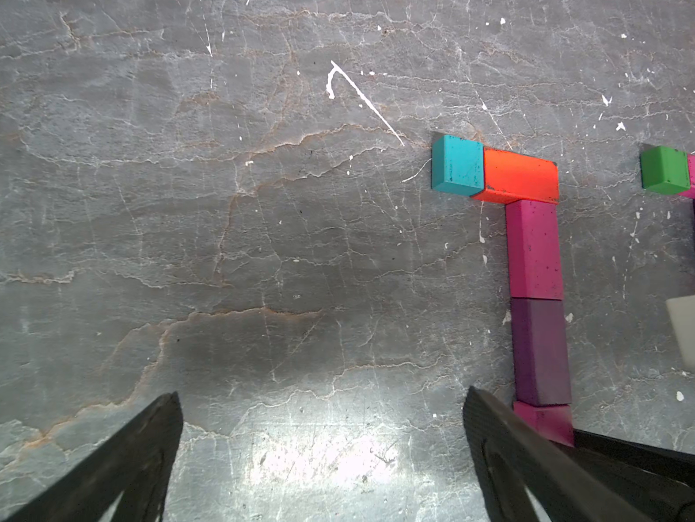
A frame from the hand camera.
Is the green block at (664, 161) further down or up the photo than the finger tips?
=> up
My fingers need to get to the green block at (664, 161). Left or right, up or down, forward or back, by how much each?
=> right by 27.4 centimeters, up by 3.7 centimeters and forward by 17.7 centimeters
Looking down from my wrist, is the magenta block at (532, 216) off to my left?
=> nope
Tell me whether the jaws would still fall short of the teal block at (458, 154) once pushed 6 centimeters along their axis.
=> yep
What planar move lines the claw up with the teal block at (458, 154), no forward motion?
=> right by 8.7 centimeters and up by 5.1 centimeters
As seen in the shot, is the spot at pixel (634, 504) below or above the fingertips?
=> below
